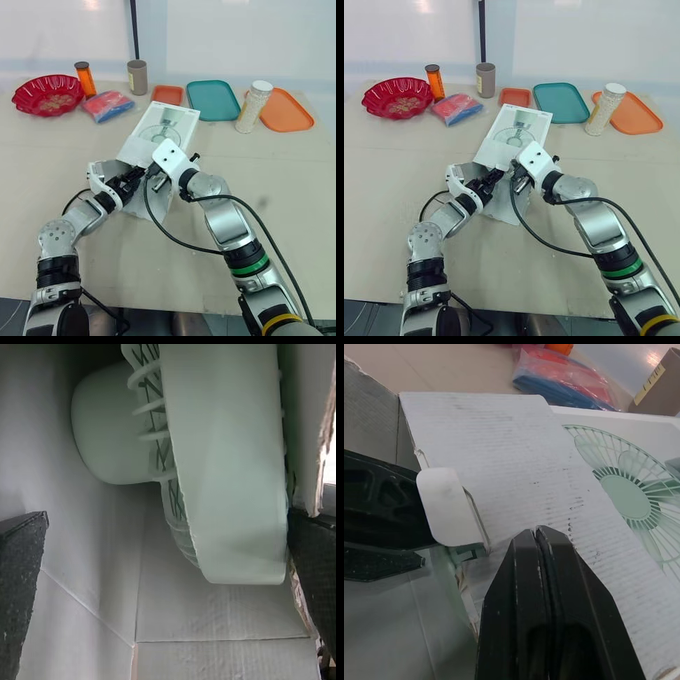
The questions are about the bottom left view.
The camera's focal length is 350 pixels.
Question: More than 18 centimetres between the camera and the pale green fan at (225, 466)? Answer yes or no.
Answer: no

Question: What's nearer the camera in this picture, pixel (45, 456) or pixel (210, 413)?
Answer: pixel (210, 413)

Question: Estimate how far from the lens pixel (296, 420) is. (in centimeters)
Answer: 7.1

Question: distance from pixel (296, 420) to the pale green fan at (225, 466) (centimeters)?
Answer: 1.7

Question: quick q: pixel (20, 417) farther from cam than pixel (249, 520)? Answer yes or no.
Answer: yes

